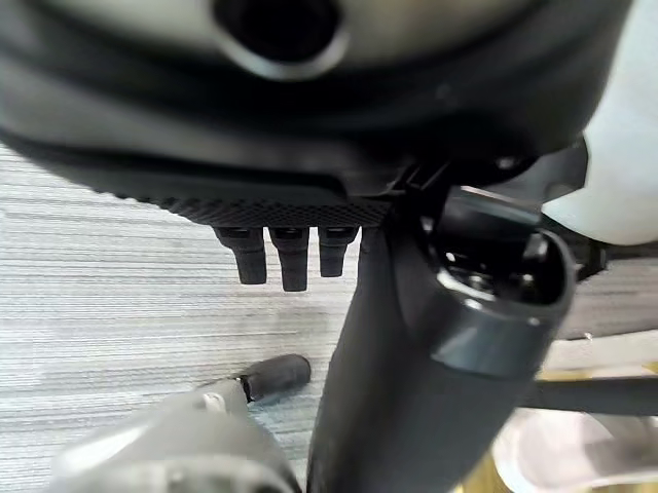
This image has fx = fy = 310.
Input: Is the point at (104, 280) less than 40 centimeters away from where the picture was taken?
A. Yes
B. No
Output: B. No
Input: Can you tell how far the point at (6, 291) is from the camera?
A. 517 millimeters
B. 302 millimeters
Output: A. 517 millimeters
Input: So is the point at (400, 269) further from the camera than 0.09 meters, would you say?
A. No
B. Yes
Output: A. No
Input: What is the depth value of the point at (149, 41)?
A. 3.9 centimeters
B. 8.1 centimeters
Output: A. 3.9 centimeters
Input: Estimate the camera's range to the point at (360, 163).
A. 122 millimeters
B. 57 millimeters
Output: B. 57 millimeters
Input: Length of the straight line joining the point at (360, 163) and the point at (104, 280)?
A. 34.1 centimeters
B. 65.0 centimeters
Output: B. 65.0 centimeters
